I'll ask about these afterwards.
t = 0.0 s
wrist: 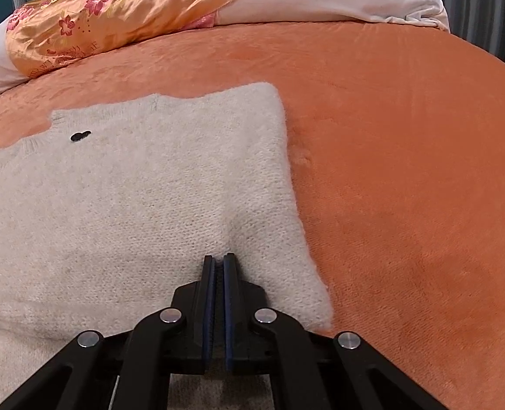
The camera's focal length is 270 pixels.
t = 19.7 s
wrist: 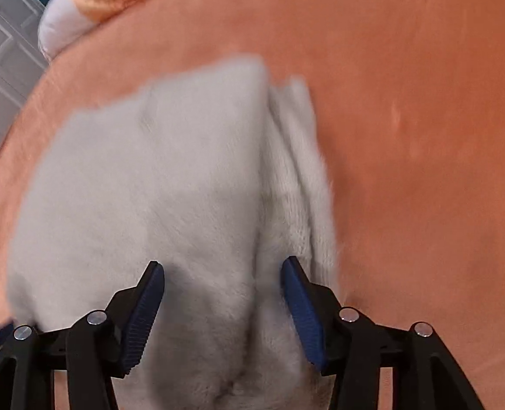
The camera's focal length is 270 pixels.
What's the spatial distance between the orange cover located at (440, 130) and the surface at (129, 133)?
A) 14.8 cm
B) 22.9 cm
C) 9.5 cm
B) 22.9 cm
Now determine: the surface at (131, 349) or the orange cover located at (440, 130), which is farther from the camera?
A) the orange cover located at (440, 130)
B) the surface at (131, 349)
A) the orange cover located at (440, 130)
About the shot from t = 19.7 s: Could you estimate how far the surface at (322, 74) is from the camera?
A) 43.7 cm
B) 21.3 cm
B) 21.3 cm
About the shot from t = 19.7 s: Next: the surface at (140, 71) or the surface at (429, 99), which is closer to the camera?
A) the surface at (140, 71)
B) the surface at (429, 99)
B) the surface at (429, 99)
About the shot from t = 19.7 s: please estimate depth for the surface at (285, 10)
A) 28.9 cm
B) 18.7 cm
A) 28.9 cm
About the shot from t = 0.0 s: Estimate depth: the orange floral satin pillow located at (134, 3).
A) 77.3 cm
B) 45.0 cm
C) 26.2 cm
B) 45.0 cm
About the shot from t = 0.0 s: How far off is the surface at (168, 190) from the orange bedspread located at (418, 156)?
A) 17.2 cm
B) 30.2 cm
A) 17.2 cm
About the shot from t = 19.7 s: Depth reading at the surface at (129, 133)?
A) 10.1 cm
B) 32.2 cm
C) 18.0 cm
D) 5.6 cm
C) 18.0 cm
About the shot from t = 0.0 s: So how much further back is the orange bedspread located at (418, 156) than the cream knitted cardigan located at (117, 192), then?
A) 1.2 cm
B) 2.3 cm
B) 2.3 cm
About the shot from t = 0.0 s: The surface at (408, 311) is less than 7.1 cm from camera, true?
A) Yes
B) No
B) No
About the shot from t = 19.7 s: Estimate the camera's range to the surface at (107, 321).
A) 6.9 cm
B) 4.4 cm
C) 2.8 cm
A) 6.9 cm
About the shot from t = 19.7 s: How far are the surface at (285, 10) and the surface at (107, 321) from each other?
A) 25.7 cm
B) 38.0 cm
B) 38.0 cm
